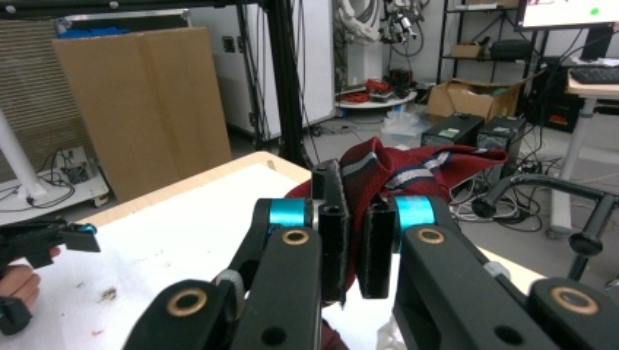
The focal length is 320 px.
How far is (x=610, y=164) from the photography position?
184.2cm

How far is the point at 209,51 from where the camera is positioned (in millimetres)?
1829

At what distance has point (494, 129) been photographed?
5.107 ft

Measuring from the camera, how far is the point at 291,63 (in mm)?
1352

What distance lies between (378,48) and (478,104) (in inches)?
44.02

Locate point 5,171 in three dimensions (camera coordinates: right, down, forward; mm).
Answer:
(-1895, -17, 1961)

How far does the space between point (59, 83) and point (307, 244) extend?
9.186ft

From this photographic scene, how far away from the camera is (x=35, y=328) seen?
355 mm

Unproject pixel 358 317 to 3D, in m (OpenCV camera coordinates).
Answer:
(0.052, 0.153, 0.337)

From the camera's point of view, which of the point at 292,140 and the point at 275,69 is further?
the point at 292,140

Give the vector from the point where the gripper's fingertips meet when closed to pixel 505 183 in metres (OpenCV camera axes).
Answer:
(0.112, -0.001, 0.083)

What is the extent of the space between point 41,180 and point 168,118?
941 millimetres

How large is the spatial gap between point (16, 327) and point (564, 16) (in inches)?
68.59

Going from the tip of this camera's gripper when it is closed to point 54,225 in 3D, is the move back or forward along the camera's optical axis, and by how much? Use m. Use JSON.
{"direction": "forward", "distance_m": 0.226}

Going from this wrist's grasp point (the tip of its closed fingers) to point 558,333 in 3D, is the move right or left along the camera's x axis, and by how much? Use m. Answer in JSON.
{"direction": "right", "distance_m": 0.030}

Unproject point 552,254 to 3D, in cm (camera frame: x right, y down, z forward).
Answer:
(99.3, 32.9, 128.6)

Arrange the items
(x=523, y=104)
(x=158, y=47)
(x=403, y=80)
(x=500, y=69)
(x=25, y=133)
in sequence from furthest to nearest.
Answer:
(x=403, y=80)
(x=500, y=69)
(x=523, y=104)
(x=25, y=133)
(x=158, y=47)

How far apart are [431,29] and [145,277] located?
3.354 m

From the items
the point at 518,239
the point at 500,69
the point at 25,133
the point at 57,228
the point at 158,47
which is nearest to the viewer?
the point at 57,228

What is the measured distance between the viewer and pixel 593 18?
119.5cm

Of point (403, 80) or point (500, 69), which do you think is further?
point (403, 80)

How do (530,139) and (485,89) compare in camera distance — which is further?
(485,89)

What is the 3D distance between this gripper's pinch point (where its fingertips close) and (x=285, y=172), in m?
0.578

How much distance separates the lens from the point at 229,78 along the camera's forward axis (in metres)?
2.309

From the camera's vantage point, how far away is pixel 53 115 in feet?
7.263

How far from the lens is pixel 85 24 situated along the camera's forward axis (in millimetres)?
1645

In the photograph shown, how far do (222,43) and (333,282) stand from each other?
94.51 inches
